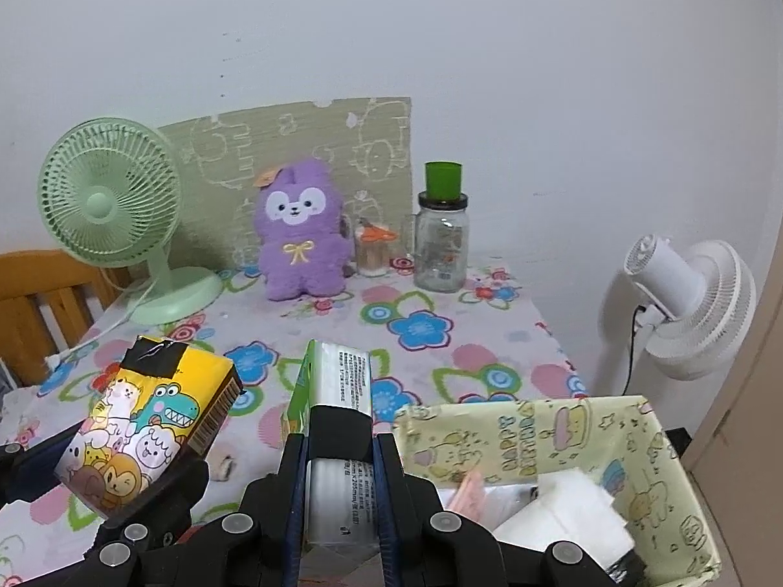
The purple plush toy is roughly 12.4 centimeters across.
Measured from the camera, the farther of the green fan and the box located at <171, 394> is the green fan.
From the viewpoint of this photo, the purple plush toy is 56.0 centimeters away.
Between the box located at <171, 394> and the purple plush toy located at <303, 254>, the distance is 44.9 centimeters.
